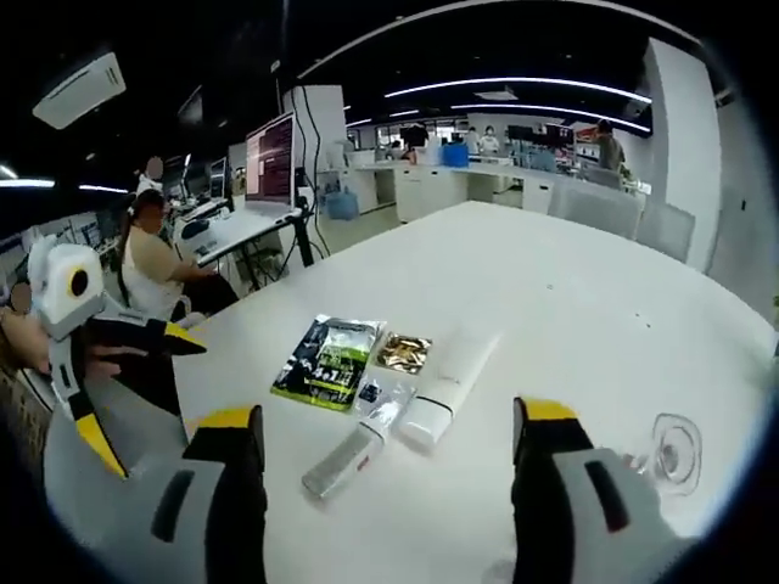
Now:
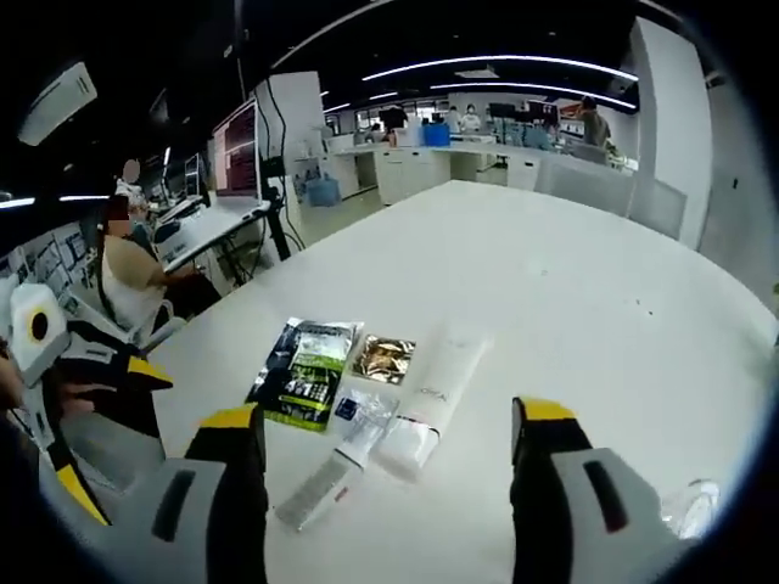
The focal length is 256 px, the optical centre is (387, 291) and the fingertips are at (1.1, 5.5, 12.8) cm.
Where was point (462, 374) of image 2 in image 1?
[474, 365]
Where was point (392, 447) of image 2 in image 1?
[410, 424]
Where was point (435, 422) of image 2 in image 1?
[449, 403]
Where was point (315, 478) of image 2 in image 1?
[340, 450]
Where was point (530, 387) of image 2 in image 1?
[536, 384]
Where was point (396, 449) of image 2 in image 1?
[413, 426]
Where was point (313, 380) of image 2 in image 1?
[339, 367]
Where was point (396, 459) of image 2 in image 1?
[413, 434]
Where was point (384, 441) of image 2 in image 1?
[402, 418]
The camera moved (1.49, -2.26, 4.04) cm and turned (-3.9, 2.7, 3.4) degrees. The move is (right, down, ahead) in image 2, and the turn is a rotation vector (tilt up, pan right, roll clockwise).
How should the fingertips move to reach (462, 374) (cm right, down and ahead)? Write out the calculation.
Same point in image 1: (474, 365)
Lens distortion: small
Corrected for the turn = (474, 365) rotated by (3.9, -2.7, -3.4) degrees = (463, 341)
Disparity in y = 341 − 374 = -33 px
Pixels from centre = 341 − 291 = 50 px
Depth = (focal length × move down − pixels from centre × move ahead) ÷ disparity = (256 × (-2.26) − 50 × 4.04) ÷ (-33) = (-578.56 − 202) ÷ (-33) = -780.56 ÷ (-33) = 23.7 cm
Right of the camera ≈ 7.4 cm
Down from the camera ≈ 8.2 cm
From the fingertips = (right, down, depth) − fingertips = (7.4, 8.2, 23.7) − (1.1, 5.5, 12.8) = (6.3, 2.7, 10.9) cm
Would the fingertips close on that exact spot? no
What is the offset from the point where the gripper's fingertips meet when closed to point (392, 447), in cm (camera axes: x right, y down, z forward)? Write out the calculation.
Same point in image 1: (410, 424)
Lens distortion: too large to triangulate
Estimated depth ≈ 18.1 cm
Right of the camera ≈ 0.4 cm
Down from the camera ≈ 12.7 cm
From the fingertips = (right, down, depth) − fingertips = (0.4, 12.7, 18.1) − (1.1, 5.5, 12.8) = (-0.7, 7.2, 5.3) cm
Would the fingertips close on that exact spot? no
